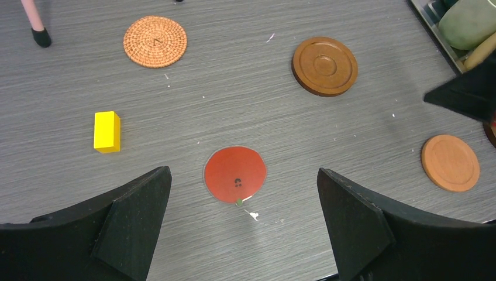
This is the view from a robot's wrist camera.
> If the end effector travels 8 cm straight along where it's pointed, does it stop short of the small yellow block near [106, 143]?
Yes
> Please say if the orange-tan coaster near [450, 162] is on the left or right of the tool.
Right
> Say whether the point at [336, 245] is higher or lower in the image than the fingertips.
Lower
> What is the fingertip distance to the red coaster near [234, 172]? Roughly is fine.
21 cm
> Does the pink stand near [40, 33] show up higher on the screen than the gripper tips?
Yes
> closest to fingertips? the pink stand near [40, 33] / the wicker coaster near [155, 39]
The wicker coaster
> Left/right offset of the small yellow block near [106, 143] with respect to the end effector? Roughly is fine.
Left: 18 cm
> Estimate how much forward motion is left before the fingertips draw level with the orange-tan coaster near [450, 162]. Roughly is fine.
14 cm
